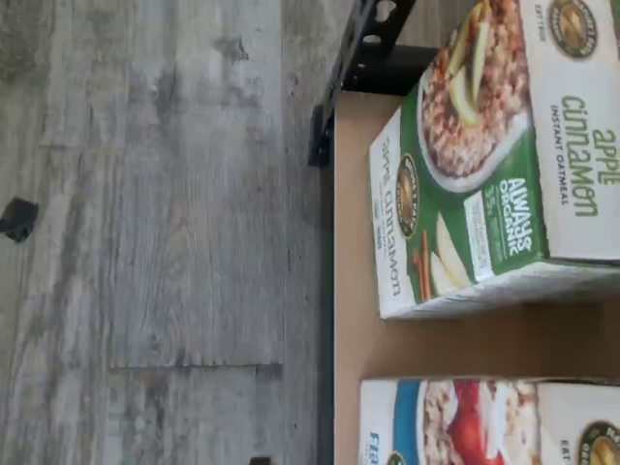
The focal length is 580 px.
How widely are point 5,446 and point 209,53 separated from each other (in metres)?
0.354

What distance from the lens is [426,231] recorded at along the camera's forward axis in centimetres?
30.8

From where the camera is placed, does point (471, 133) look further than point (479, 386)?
Yes

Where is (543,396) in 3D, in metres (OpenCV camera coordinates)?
(0.075, 0.051, 0.196)

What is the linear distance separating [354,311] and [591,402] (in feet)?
0.708

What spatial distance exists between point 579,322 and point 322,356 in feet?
0.636

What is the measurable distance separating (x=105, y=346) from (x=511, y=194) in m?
0.339

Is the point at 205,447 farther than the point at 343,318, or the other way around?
the point at 205,447

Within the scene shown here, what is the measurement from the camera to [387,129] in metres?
0.379

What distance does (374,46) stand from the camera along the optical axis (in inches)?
15.62

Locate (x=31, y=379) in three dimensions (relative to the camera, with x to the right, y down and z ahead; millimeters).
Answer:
(-211, 100, 434)

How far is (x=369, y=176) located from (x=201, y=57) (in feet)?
0.675

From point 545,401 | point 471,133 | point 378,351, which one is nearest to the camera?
point 545,401

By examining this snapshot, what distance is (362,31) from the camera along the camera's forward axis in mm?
333

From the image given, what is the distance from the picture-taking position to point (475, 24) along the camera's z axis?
0.856 feet

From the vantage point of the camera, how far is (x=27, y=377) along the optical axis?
0.434 m

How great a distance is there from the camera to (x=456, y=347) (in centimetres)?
40.5

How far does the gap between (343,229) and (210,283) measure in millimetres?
126

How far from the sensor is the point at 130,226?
0.473m

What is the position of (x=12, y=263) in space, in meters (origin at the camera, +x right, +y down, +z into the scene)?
(-0.235, 0.016, 0.453)

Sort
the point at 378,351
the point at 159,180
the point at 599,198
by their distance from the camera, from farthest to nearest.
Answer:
1. the point at 159,180
2. the point at 378,351
3. the point at 599,198

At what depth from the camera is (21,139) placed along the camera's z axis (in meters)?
0.479

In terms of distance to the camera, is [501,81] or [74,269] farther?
[74,269]
